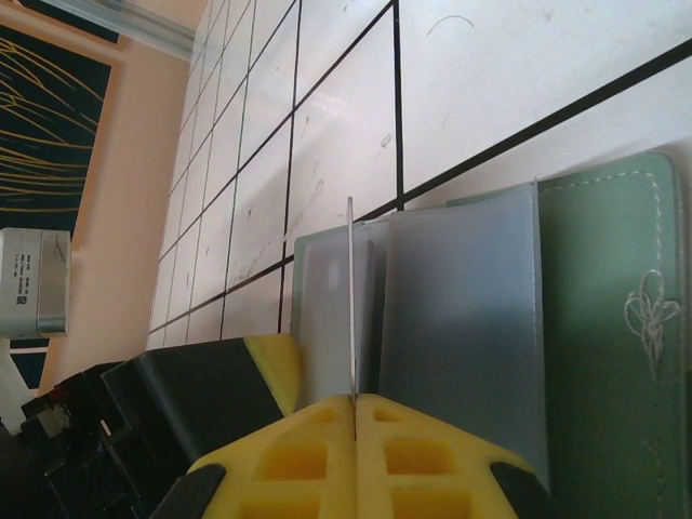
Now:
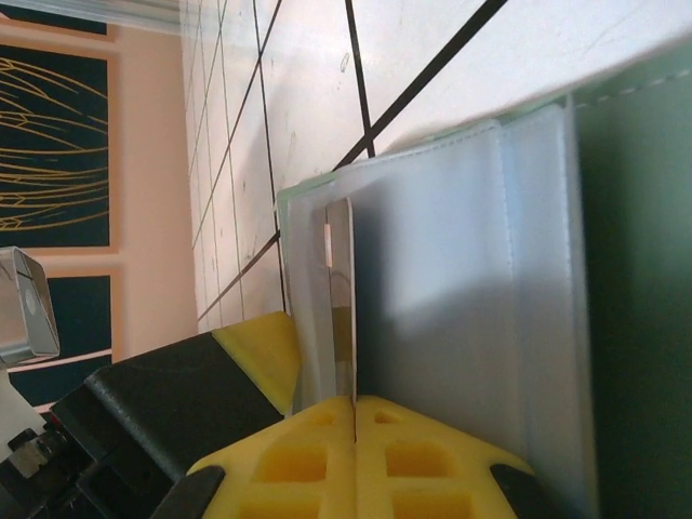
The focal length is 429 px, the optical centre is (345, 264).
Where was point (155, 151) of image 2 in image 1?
[139, 161]
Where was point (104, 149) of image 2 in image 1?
[88, 148]
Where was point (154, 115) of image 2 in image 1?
[145, 127]
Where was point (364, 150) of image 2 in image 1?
[394, 209]
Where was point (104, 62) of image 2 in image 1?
[108, 67]
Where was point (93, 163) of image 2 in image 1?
[73, 159]
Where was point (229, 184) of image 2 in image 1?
[229, 209]
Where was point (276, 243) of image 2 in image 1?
[280, 269]
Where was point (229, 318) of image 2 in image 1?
[200, 333]
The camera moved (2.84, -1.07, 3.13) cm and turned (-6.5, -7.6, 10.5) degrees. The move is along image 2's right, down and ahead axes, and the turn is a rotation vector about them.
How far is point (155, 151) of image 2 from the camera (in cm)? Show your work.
Same point in image 1: (139, 161)
Lens distortion: small
With the camera's turn undone = (139, 161) rotated by (6.5, 7.6, -10.5) degrees = (181, 149)
Parallax in x = 181 − 155 = 26 px
Pixels from centre = 181 − 345 = -164 px
Depth = (focal length × move right − pixels from centre × move ahead) / parallax = (429 × 2.84 − (-164) × 3.13) / 26 = (1218.36 − (-513.32)) / 26 = 1731.68 / 26 = 66.6 cm
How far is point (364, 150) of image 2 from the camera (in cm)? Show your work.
Same point in image 1: (394, 209)
Lens distortion: small
With the camera's turn undone = (394, 209) rotated by (6.5, 7.6, -10.5) degrees = (438, 143)
Parallax in x = 438 − 364 = 74 px
Pixels from centre = 438 − 345 = 93 px
Depth = (focal length × move right − pixels from centre × move ahead) / parallax = (429 × 2.84 − 93 × 3.13) / 74 = (1218.36 − 291.09) / 74 = 927.27 / 74 = 12.5 cm
